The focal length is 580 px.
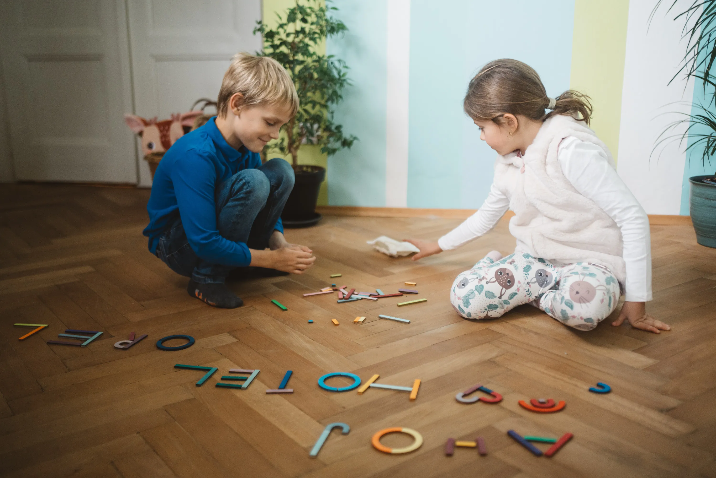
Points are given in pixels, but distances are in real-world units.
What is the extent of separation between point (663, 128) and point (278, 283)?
1777mm

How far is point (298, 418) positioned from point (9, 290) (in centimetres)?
121

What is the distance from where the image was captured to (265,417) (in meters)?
1.12

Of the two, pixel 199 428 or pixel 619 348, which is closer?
pixel 199 428

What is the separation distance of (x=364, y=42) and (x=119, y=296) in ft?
5.20

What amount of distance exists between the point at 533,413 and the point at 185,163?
43.5 inches

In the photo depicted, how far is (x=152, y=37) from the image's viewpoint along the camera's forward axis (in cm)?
321

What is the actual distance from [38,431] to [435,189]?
2027 mm

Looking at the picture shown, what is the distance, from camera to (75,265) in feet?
6.78

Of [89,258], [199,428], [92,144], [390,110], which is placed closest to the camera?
[199,428]

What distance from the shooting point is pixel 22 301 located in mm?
1716

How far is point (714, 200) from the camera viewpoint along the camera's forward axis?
2197 mm

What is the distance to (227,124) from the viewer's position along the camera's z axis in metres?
1.70

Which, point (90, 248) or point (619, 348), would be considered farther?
point (90, 248)

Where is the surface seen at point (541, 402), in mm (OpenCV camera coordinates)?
(359, 318, 1139)

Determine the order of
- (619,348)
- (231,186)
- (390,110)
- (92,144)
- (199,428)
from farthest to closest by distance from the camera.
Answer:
(92,144) → (390,110) → (231,186) → (619,348) → (199,428)

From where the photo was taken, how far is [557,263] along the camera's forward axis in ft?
5.30

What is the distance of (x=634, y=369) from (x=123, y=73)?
3.05 m

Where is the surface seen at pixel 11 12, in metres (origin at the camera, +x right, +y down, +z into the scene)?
(-1.98, -1.29, 3.34)

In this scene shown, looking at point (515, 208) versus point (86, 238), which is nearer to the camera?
point (515, 208)

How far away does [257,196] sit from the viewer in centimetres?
172

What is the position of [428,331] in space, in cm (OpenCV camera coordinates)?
(18, 24, 150)

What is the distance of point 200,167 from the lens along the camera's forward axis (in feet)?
5.33
